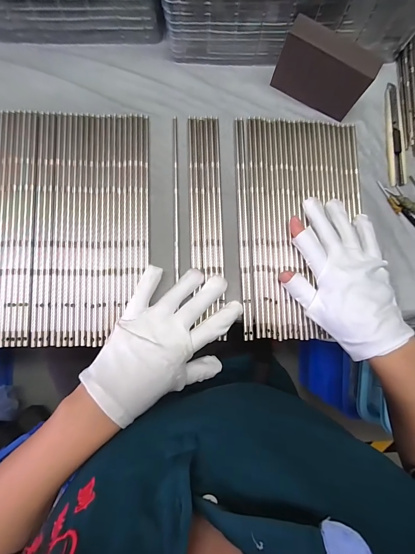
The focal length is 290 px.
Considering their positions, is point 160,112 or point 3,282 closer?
point 3,282

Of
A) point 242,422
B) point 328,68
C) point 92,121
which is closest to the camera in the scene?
point 242,422

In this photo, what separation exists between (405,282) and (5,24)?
52.1 cm

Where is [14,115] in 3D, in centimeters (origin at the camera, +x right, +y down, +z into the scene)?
(-21.3, -17.7, 32.0)

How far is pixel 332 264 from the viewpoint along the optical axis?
11.83 inches

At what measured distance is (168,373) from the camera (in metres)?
0.273

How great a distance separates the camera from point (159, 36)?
0.338 meters

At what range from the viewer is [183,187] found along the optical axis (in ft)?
1.088

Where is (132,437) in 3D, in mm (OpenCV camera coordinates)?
(-64, 136, 246)

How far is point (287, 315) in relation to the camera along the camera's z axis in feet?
1.058

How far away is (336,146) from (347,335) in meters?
0.220

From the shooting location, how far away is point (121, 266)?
31.6 cm

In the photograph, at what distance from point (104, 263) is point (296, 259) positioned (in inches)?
8.40

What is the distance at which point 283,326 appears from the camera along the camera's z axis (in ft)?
1.053

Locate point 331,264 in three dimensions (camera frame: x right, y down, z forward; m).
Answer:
(0.128, -0.013, 0.301)

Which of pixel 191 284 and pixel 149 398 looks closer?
pixel 149 398

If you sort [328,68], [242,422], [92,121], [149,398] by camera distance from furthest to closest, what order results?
[92,121], [328,68], [149,398], [242,422]

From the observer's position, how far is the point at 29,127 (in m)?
0.322

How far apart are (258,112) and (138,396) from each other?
334 millimetres

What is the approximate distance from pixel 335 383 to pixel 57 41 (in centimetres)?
90.8

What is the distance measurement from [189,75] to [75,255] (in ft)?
0.812

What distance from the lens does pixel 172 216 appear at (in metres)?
0.328

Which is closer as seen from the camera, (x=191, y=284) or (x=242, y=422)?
(x=242, y=422)
